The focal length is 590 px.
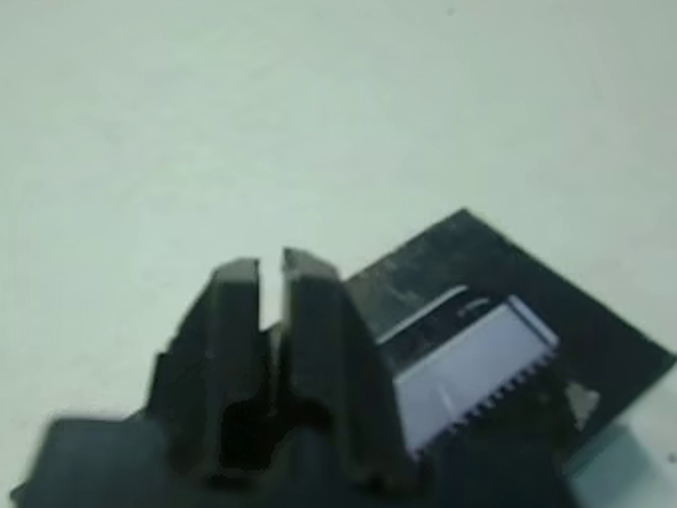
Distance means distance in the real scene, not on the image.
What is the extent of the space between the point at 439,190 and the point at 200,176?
6.2cm

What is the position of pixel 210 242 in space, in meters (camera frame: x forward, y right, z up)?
(0.141, -0.031, 0.003)

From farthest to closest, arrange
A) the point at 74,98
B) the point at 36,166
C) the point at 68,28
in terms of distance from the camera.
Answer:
the point at 68,28 > the point at 74,98 > the point at 36,166

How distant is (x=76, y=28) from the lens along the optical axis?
212mm

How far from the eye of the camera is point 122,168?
15.9 centimetres

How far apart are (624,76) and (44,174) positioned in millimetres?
170

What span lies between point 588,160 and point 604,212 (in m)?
0.020

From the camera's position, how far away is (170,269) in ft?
0.440

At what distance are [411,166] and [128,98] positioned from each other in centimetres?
9.0

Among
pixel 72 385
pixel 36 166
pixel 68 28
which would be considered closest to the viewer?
pixel 72 385

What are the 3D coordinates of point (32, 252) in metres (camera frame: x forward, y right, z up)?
(0.137, -0.074, 0.001)

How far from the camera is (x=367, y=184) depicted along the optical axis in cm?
15.7

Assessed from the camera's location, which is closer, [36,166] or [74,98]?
[36,166]

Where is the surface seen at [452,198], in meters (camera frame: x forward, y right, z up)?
(0.154, 0.028, 0.013)

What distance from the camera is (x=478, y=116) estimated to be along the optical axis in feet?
0.584

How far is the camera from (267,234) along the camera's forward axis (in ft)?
0.471

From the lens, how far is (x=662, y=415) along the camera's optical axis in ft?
0.376

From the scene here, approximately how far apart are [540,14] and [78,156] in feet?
0.523

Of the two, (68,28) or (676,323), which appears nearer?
(676,323)

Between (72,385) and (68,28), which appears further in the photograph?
(68,28)

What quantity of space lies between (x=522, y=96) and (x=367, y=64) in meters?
0.048

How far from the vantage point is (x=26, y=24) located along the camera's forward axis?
0.699 ft

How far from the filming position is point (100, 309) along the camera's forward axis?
0.125 metres
